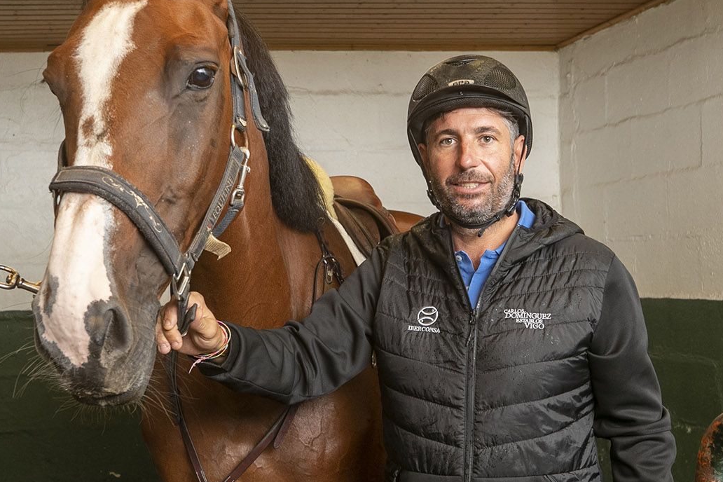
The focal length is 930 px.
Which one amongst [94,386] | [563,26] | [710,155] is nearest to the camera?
[94,386]

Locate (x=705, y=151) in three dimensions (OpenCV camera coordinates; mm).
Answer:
(1197, -308, 3261)

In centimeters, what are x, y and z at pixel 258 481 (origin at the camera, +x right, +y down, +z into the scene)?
(-21, 49, 186)

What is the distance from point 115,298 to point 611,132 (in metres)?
3.03

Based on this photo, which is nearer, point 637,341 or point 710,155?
point 637,341

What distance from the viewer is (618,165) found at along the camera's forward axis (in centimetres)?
379

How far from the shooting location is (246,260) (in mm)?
1761

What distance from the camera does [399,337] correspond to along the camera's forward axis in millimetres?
1631

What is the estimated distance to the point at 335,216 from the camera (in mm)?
2358

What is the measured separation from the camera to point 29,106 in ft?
12.4

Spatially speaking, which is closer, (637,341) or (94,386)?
(94,386)

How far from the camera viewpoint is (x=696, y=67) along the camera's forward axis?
10.8ft

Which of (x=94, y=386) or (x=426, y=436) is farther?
(x=426, y=436)

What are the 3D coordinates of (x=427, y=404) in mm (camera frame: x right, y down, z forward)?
(112, 279, 1566)

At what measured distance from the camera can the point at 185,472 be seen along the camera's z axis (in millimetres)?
1949

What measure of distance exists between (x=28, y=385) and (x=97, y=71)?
2.63 m

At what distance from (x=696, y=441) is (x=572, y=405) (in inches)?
77.4

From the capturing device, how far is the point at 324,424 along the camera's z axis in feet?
6.21

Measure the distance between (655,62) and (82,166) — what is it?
2.77 metres

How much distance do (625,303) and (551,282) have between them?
0.42 feet

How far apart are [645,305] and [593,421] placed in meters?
2.10

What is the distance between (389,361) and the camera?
1.64 m

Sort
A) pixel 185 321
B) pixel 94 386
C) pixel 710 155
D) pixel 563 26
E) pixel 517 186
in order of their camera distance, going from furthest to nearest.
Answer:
1. pixel 563 26
2. pixel 710 155
3. pixel 517 186
4. pixel 185 321
5. pixel 94 386
